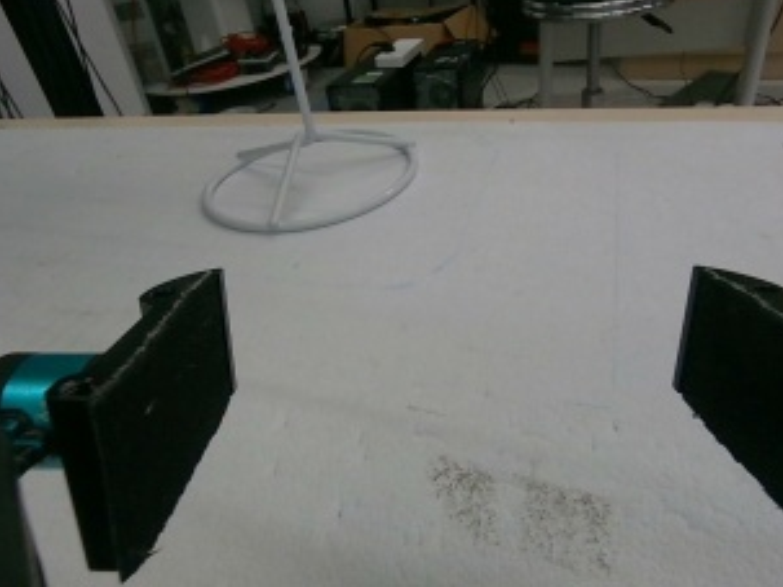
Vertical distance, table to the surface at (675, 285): 0.0 inches.
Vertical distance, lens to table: 5.8 inches.
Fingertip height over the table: 3.0 inches.
